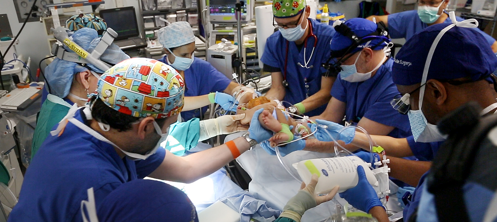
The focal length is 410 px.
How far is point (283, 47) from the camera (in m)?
2.016
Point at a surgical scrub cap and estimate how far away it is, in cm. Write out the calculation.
Location: (142, 88)
Edge pixels: (98, 82), (184, 92)
Span in the image = sqrt((184 - 98)^2 + (92 - 82)^2) = 87 px
Physical span: about 20.2 cm
Depth = focal length * physical span / span in the image = 410 * 20.2 / 87 = 95.2 cm
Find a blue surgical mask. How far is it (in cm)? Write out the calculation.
Location: (423, 125)
Edge pixels: (419, 89), (431, 141)
Span in the image = sqrt((431 - 419)^2 + (141 - 89)^2) = 53 px
Physical span: about 14.3 cm
Depth = focal length * physical span / span in the image = 410 * 14.3 / 53 = 110.6 cm
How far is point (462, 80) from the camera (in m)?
0.922
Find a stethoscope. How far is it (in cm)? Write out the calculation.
Location: (305, 47)
Edge pixels: (284, 86), (311, 23)
Span in the image = sqrt((311 - 284)^2 + (86 - 23)^2) = 69 px
Physical span: about 34.0 cm
Depth = focal length * physical span / span in the image = 410 * 34.0 / 69 = 202.0 cm
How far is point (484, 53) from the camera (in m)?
0.926
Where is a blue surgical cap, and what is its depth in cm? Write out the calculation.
Location: (68, 69)
Edge pixels: (48, 84), (114, 44)
Span in the image = sqrt((114 - 48)^2 + (84 - 44)^2) = 77 px
Physical span: about 24.4 cm
Depth = focal length * physical span / span in the image = 410 * 24.4 / 77 = 129.9 cm
